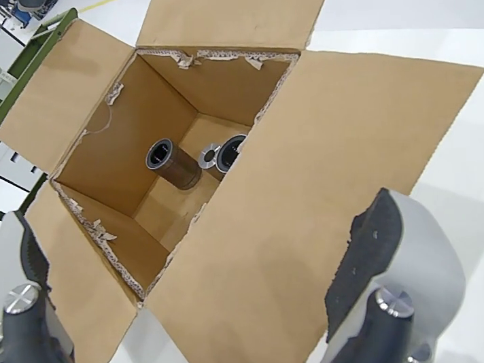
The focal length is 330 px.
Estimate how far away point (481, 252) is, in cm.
25.1
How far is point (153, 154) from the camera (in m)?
0.476
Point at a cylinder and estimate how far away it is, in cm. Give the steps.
Location: (166, 157)
Edges: (151, 148), (197, 181)
Span in the image = √((197 - 151)² + (181 - 148)²) = 57 px
Physical span ≈ 8.3 cm
Distance from the camera = focal length · physical span / span in the image = 330 · 8.3 / 57 = 48.1 cm
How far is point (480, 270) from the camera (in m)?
0.247
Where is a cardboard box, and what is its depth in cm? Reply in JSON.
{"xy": [232, 262], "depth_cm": 20.4}
